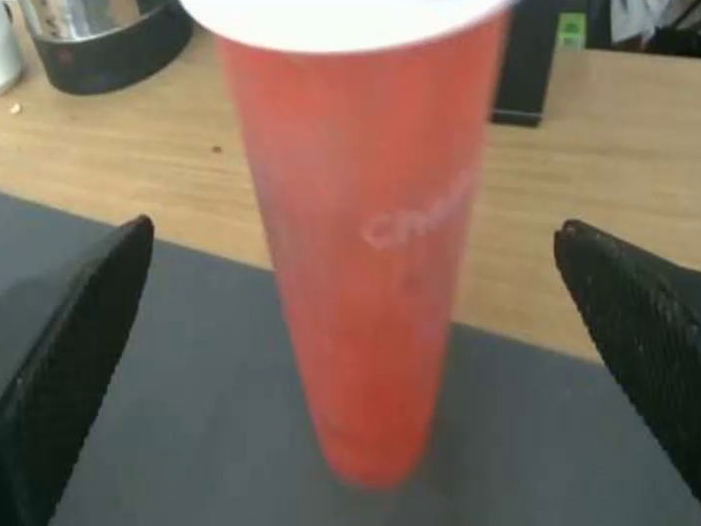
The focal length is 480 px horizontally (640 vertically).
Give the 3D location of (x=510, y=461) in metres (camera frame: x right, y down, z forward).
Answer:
(0.072, 0.067, 0.227)

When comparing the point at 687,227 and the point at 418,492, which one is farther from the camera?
the point at 687,227

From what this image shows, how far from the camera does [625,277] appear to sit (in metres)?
0.100

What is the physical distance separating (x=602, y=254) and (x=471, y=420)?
0.470 feet

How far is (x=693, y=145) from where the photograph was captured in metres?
0.348

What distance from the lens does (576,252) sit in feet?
0.385

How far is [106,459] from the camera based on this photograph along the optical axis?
23.4 cm

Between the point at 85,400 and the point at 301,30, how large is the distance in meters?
0.066

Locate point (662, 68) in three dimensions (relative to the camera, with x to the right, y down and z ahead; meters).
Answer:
(0.255, -0.120, 0.406)

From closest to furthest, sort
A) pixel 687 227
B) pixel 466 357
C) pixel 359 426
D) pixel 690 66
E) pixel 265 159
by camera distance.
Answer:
pixel 265 159 → pixel 359 426 → pixel 466 357 → pixel 687 227 → pixel 690 66

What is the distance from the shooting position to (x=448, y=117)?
109mm

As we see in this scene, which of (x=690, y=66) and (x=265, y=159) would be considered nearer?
(x=265, y=159)

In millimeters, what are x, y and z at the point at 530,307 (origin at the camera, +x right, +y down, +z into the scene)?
(99, 18, 276)

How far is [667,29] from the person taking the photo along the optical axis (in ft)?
5.536

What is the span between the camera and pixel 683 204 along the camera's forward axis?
0.315 m

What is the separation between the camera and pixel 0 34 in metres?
0.429

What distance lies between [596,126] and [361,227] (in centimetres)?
30.9

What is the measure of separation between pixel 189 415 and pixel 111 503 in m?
0.046

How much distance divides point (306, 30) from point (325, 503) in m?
0.173

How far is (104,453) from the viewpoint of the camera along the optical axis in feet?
0.773

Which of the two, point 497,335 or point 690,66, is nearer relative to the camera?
point 497,335

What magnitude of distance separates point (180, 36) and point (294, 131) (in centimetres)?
42.0

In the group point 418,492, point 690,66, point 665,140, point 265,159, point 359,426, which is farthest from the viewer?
point 690,66
